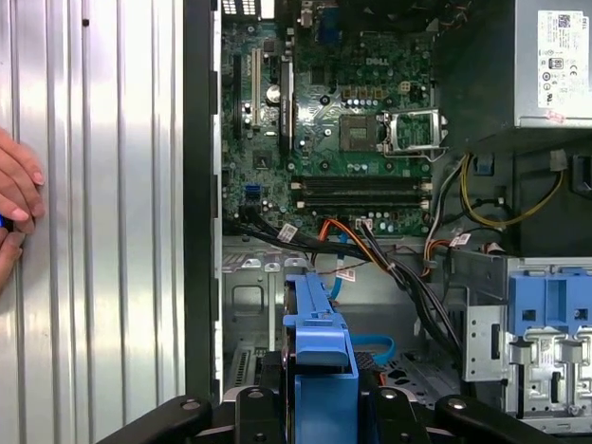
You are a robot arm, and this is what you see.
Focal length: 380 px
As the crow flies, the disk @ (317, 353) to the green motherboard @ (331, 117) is 34.9 cm.
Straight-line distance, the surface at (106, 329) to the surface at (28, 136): 24.4 cm.
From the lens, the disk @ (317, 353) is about 13.1 cm away.
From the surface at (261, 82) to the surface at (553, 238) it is 35.3 cm.
